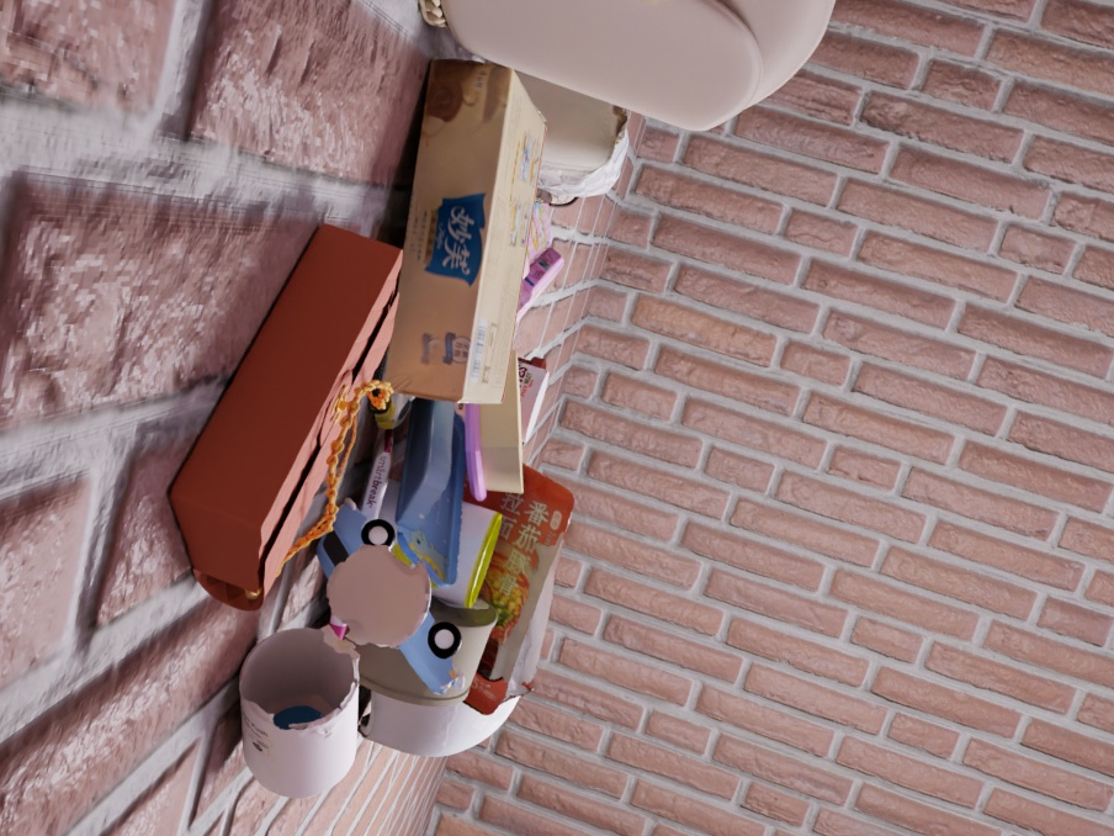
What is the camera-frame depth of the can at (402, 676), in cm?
95.3
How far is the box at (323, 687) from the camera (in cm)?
74.0
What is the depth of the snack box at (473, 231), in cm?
75.7
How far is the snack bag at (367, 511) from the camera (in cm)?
86.8
